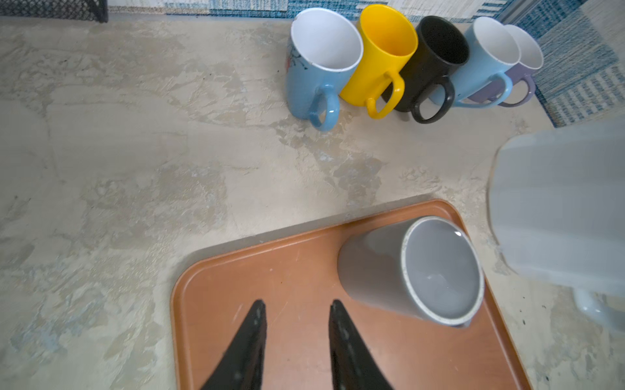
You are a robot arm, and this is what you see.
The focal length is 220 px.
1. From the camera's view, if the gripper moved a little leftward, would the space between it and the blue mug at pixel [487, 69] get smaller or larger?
larger
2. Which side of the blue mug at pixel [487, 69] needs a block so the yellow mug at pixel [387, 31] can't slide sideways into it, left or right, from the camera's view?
left
